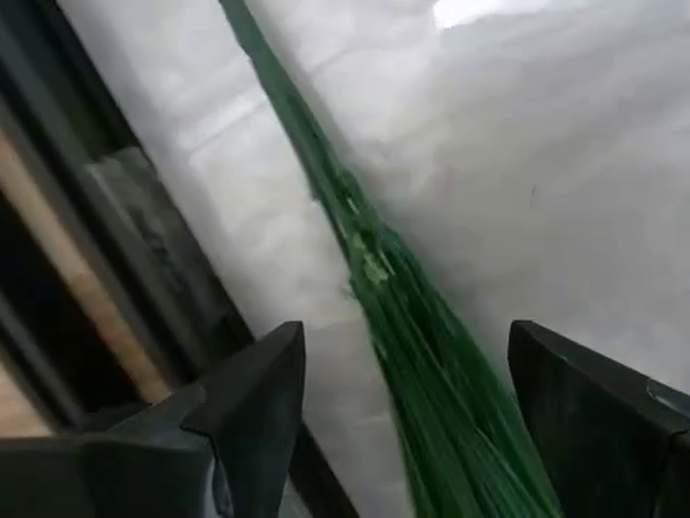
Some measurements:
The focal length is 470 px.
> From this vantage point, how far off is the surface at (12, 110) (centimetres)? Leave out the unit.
11.9
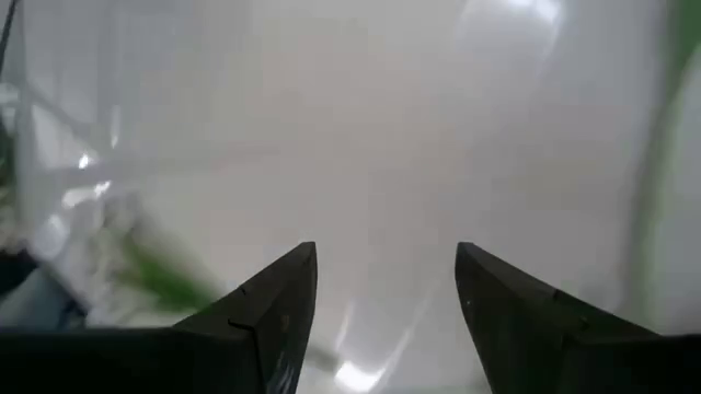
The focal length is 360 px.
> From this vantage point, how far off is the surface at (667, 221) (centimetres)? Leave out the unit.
15.4
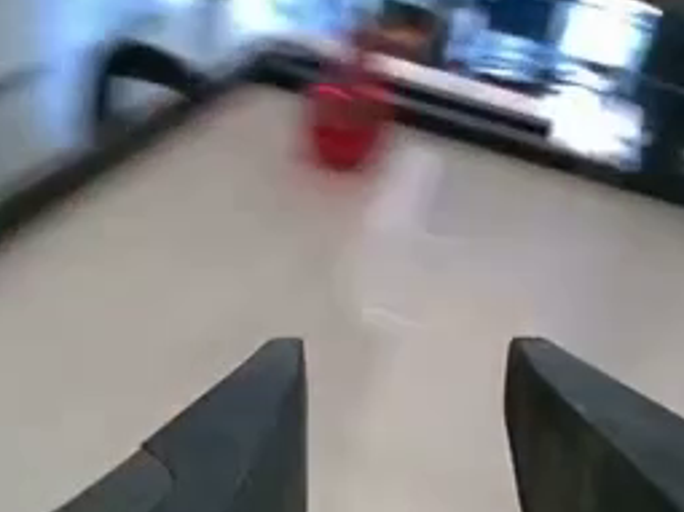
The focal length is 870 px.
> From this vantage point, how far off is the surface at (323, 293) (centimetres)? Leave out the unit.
51.0
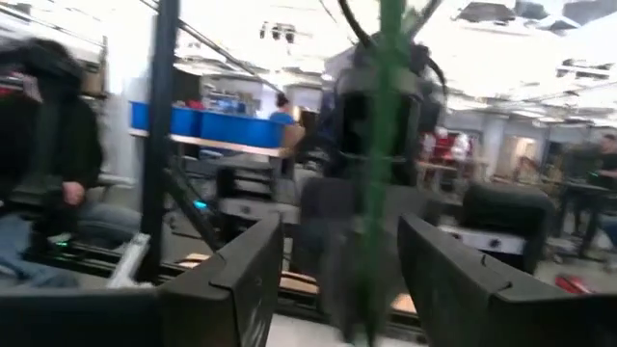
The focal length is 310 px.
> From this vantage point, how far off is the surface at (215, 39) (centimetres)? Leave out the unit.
423.3
